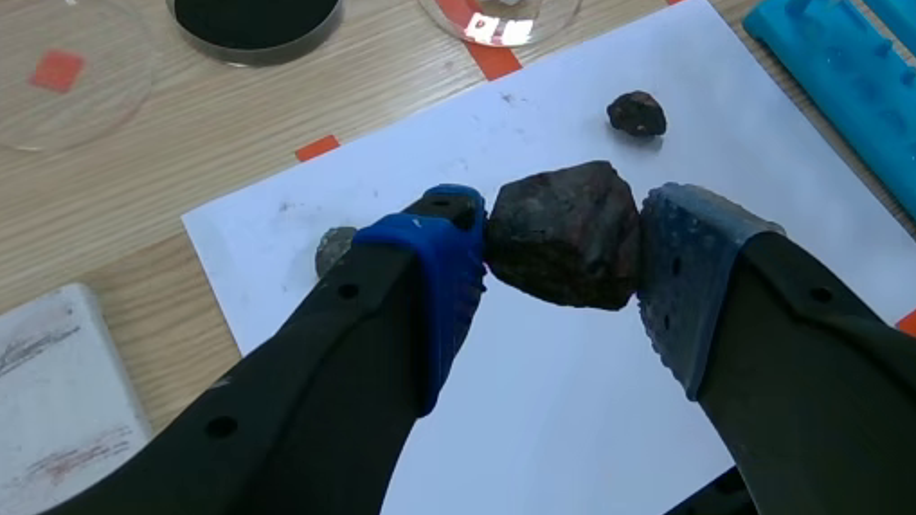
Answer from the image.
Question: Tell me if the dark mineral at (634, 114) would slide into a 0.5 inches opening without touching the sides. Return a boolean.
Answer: false

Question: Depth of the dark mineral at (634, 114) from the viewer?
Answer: 339 millimetres

